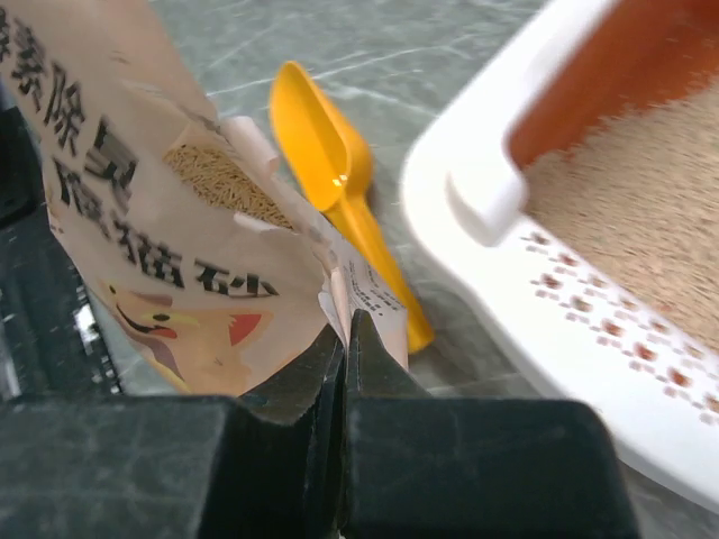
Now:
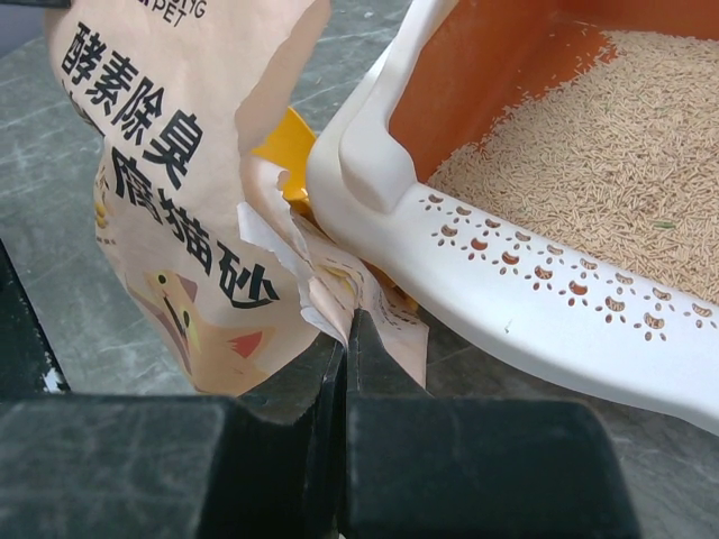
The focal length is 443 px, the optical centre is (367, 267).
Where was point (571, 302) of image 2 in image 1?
[670, 392]
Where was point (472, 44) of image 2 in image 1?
[593, 45]
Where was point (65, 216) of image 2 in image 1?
hidden
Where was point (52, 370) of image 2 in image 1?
[85, 307]
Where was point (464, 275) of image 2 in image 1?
[562, 337]
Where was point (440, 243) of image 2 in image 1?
[540, 293]
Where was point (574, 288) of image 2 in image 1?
[675, 376]
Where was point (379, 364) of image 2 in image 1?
on the gripper
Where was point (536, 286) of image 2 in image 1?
[636, 366]
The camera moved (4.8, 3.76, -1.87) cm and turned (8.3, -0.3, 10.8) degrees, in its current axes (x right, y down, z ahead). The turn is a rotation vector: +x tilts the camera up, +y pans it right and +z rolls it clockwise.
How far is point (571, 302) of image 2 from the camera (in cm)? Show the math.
Match in image 1: (670, 392)
Lens distortion: small
Without the rotation = (670, 392) rotated by (-8.3, 0.3, -10.8) degrees = (712, 401)
Disparity in x = 712 − 571 = 141 px
Pixels from centre = 712 − 367 = 345 px
Depth = (focal length × move right − pixels from centre × move ahead) ÷ disparity = (443 × 4.8 − 345 × (-1.87)) ÷ 141 = (2126.4 − (-645.15)) ÷ 141 = 2771.55 ÷ 141 = 19.7 cm
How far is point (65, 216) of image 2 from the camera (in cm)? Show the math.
Match in image 1: hidden, so can't triangulate
Depth ≈ 41.2 cm
